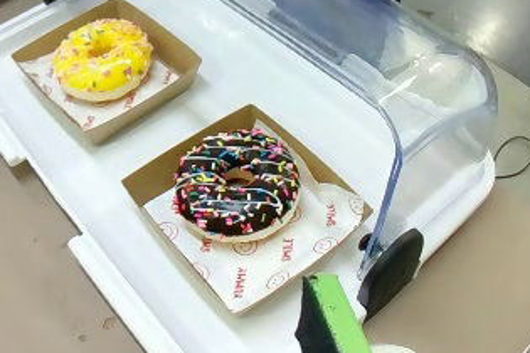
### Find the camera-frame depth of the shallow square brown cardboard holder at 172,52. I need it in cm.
~56.3 cm

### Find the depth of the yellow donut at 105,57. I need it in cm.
~55.5 cm

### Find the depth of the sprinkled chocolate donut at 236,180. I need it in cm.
~44.1 cm

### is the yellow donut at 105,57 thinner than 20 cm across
Yep

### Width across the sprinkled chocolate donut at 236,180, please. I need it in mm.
~89 mm

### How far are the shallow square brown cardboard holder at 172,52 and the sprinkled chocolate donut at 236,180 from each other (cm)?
~16.6 cm

